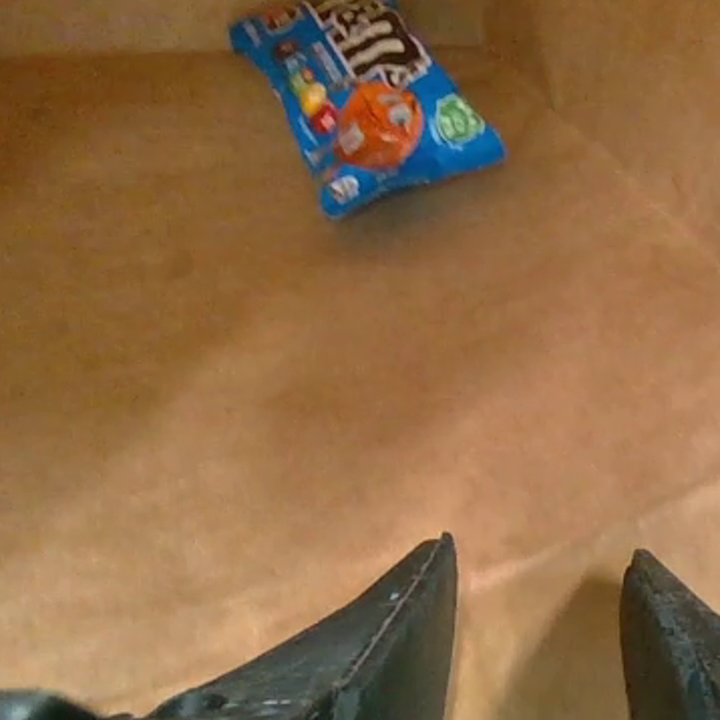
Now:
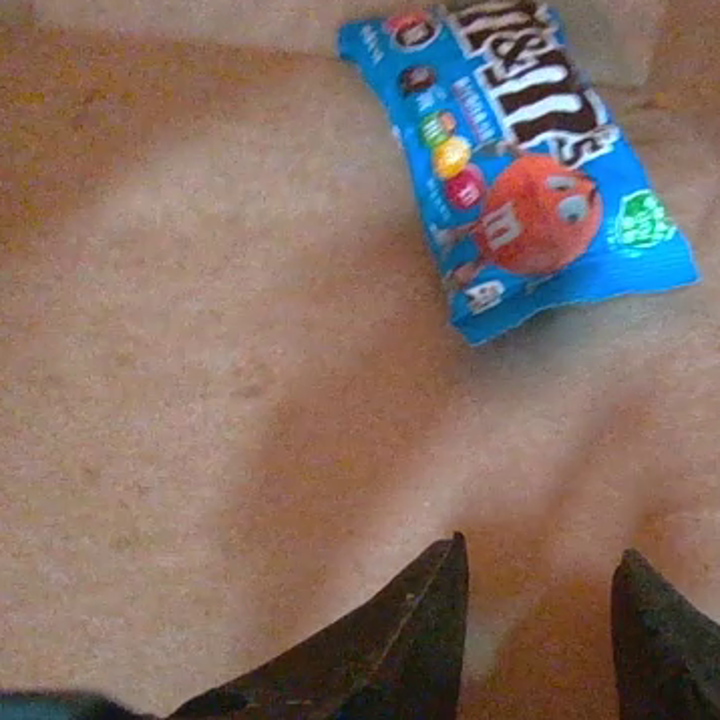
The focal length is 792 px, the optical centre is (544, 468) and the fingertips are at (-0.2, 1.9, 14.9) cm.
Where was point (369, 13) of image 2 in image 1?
[249, 13]
